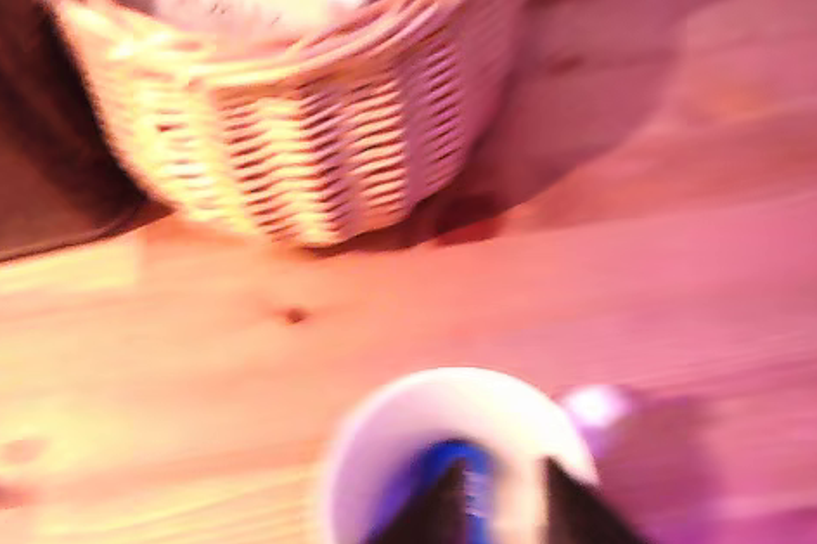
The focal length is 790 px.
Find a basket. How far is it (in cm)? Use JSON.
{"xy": [314, 137], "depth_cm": 28.0}
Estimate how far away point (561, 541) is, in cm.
10.3
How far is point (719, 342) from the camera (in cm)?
33.7
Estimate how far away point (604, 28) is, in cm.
42.0
